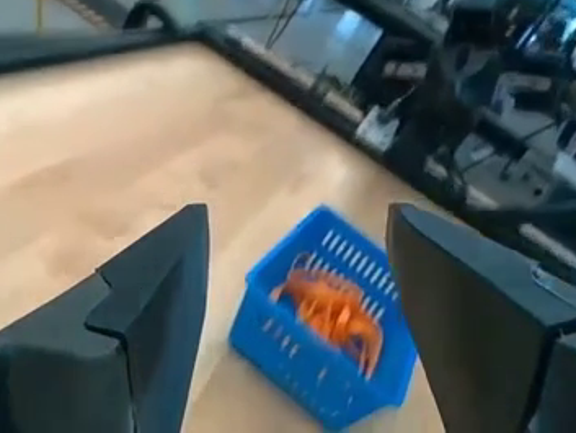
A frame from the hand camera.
1. can u tell if the blue basket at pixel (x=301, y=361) is left or right of gripper
Right
2. Up or down from the gripper's aim in the wrist cam: how far to the blue basket? Roughly is fine. Write numbers in words.
Down one hundred seventy-three millimetres
3. Along the approach direction, how far is the blue basket past the fingertips? Roughly is fine. Write numbers in words.
One hundred fifty-four millimetres
